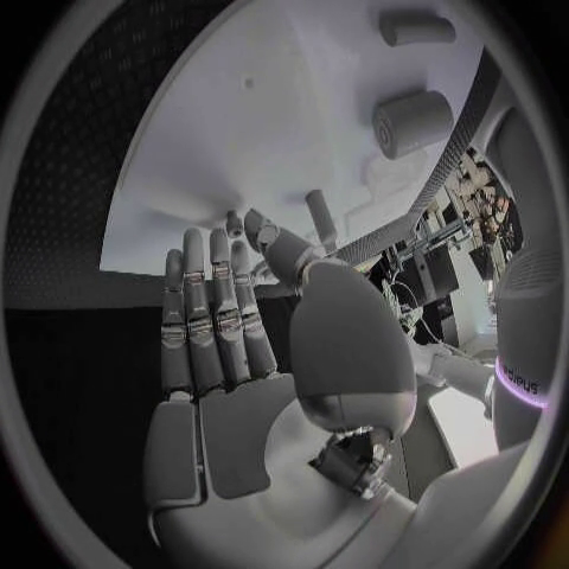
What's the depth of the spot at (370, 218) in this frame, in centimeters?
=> The spot at (370, 218) sits about 25.5 centimeters away.
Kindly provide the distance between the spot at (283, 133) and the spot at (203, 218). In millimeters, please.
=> It's about 79 millimeters.
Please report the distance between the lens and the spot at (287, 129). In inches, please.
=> Close to 3.0 inches.
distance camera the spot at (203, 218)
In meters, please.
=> It's about 0.115 meters away.
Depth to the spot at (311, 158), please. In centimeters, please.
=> 10.1 centimeters, roughly.
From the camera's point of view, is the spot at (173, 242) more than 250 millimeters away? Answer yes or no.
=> No
